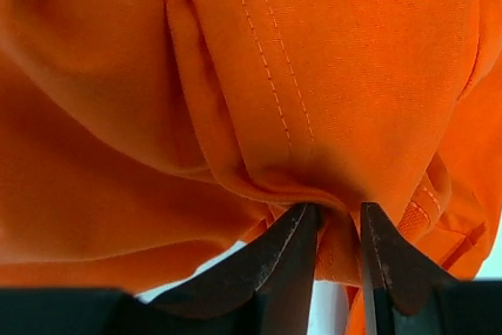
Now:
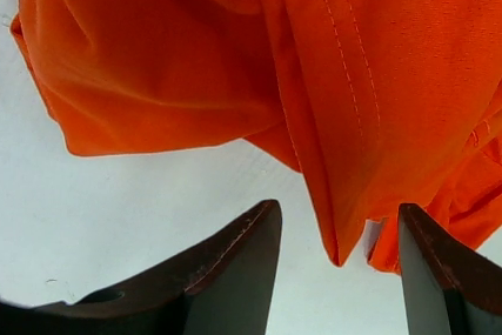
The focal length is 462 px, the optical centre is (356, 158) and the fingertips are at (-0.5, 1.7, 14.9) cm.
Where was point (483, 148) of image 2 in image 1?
[436, 224]
